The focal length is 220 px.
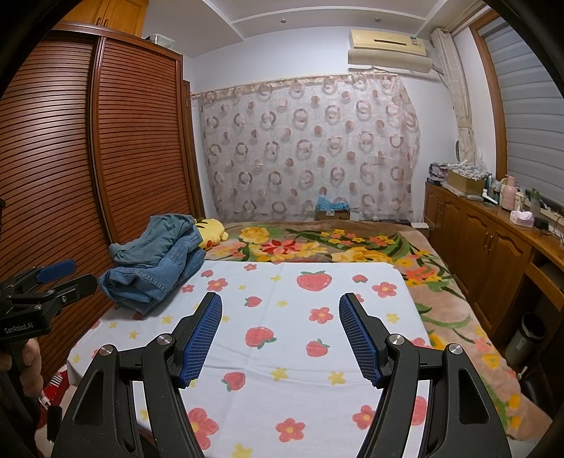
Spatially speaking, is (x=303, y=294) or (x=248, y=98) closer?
(x=303, y=294)

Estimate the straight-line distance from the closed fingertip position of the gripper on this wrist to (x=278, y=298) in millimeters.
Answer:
331

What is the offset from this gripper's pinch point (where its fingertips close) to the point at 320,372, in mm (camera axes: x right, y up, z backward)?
(59, -152, -148)

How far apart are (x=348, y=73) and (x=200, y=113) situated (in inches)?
64.04

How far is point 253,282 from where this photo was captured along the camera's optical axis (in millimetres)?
517

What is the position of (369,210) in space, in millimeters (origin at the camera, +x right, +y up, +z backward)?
(898, 310, -2073)

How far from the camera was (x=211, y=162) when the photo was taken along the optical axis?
226.4 centimetres

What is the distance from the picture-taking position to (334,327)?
0.359 metres

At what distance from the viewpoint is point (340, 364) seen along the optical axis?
0.285m

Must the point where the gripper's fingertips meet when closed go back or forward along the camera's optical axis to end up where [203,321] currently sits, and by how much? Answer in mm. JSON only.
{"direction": "back", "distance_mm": 33}

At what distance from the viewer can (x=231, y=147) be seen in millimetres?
2147

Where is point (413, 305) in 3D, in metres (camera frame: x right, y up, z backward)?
(0.268, -0.126, -0.370)

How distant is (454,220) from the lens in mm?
1367

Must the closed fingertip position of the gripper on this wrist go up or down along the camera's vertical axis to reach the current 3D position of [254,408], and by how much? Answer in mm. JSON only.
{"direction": "down", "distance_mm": 183}

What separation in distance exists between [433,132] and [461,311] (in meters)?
1.910

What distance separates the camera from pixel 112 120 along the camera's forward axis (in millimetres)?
674

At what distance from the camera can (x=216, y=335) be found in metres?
0.364

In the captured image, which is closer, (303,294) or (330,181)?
(303,294)

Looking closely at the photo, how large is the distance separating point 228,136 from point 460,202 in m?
2.248

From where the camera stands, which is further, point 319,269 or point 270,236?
point 270,236

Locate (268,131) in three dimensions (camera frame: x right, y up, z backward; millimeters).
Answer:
(-108, 1097, -2015)

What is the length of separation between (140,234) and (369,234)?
1.335 m

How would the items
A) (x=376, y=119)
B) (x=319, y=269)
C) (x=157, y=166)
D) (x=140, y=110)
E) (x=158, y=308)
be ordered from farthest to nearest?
(x=376, y=119) > (x=157, y=166) > (x=140, y=110) > (x=319, y=269) > (x=158, y=308)

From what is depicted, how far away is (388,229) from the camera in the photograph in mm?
1395

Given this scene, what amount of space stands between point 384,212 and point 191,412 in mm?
2221

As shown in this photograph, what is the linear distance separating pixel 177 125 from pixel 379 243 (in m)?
1.461

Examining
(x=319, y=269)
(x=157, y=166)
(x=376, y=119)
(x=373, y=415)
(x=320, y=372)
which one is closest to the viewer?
(x=373, y=415)
